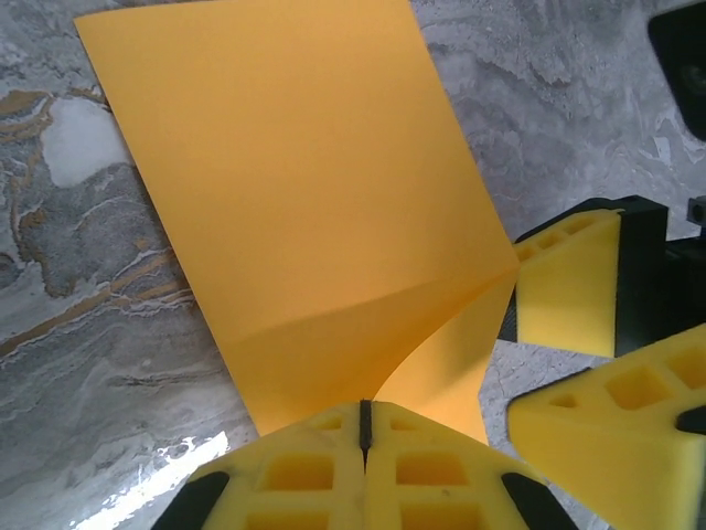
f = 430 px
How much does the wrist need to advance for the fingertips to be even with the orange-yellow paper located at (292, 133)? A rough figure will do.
0.06 meters or so.

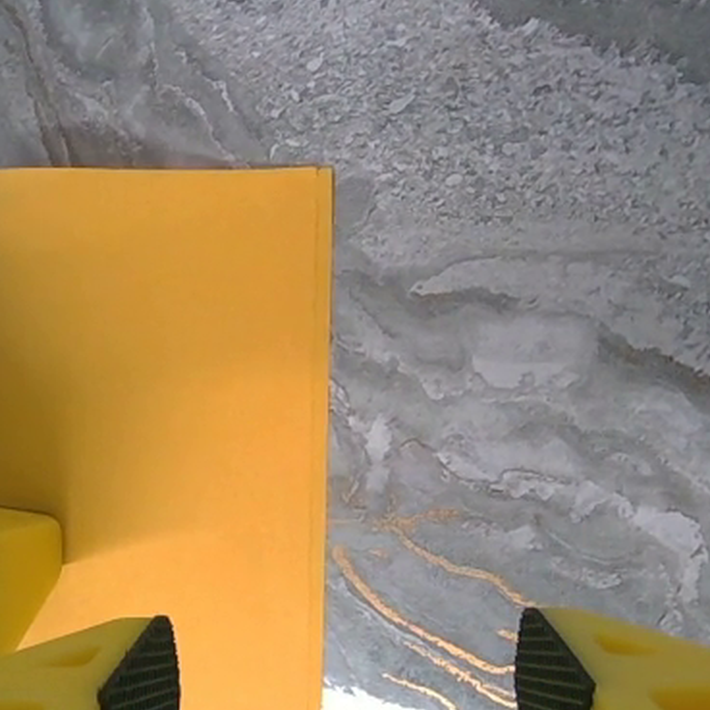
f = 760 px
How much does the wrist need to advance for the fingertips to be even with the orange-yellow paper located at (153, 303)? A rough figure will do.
0.10 meters or so.

